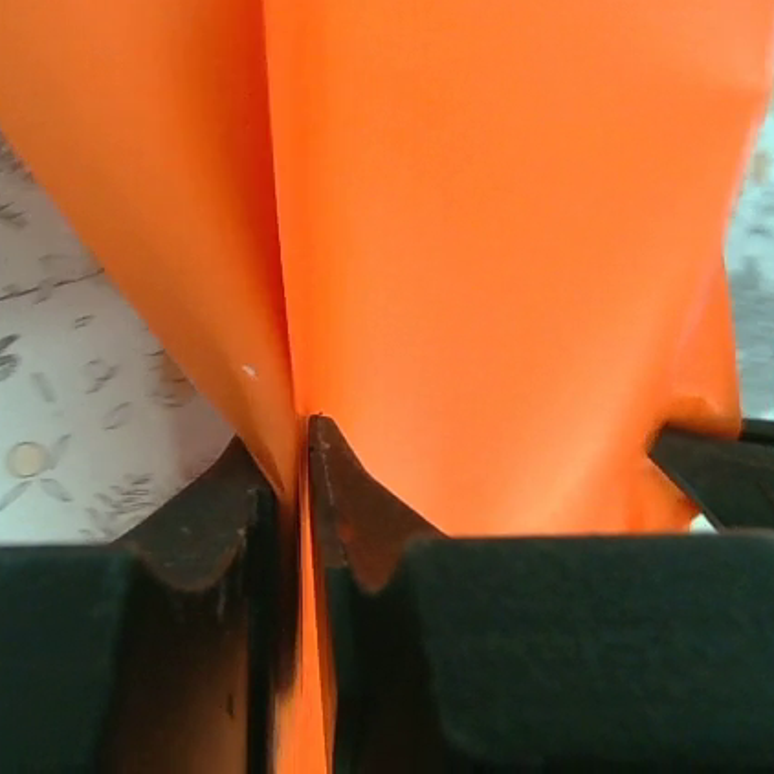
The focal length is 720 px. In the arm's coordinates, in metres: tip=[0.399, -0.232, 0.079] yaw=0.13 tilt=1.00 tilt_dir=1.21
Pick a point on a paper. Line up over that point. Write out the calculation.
Paper: pixel (516, 171)
Where the gripper would land: (164, 397)
Offset right in the image ≈ 0.080 m
Offset up in the image ≈ 0.061 m
Image right, in the arm's axes = (cos(yaw), sin(yaw)) = (cos(0.13), sin(0.13)) = (0.992, 0.130)
Image up, in the arm's axes = (-sin(yaw), cos(yaw)) = (-0.130, 0.992)
Move = offset right × image right + offset up × image up = 0.080 × (0.992, 0.130) + 0.061 × (-0.130, 0.992) = (0.071, 0.071) m
Goal = tip + move = (0.399, -0.232) + (0.071, 0.071) = (0.470, -0.161) m
Distance to move = √(0.071² + 0.071²) = 0.100 m
Lined up to begin with (within 0.02 m)? 0.100 ≥ 0.02, so no
